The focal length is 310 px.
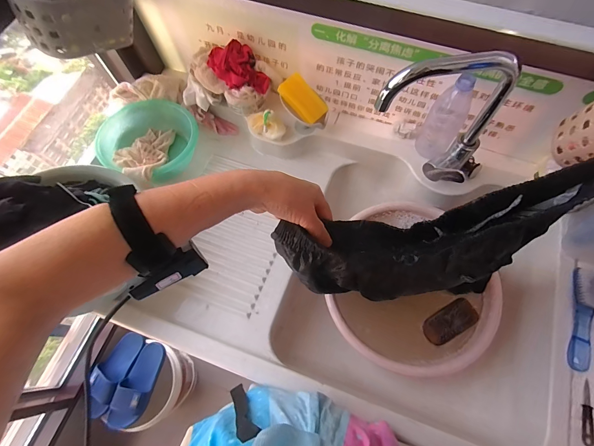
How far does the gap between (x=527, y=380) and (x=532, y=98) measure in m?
0.543

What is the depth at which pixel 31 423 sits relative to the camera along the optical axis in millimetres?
951

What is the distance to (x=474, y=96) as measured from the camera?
0.588m

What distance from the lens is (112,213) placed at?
248 millimetres

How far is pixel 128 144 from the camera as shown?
0.800m

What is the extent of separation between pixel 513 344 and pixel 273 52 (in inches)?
32.44

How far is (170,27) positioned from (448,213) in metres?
0.742

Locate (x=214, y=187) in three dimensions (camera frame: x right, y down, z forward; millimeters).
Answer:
(-74, -32, 281)

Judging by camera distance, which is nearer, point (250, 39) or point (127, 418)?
point (250, 39)

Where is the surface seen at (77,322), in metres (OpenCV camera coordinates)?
(-0.760, 0.347, 1.094)

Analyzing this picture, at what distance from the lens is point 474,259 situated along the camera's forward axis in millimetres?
361

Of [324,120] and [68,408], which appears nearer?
[324,120]

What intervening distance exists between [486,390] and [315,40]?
31.83 inches

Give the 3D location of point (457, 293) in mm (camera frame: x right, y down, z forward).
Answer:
(358, 157, 674)

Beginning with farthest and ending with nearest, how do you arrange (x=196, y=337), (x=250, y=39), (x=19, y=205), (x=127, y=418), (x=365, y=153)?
(x=127, y=418)
(x=365, y=153)
(x=250, y=39)
(x=196, y=337)
(x=19, y=205)

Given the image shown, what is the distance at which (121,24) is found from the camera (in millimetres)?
626

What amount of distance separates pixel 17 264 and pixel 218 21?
639 millimetres

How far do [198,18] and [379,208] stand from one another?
0.575 metres

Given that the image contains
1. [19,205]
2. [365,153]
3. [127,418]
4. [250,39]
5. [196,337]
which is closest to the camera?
[19,205]

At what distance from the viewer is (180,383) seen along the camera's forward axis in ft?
3.474

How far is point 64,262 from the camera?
0.225m

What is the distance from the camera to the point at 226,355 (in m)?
0.581

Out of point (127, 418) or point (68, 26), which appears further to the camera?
point (127, 418)
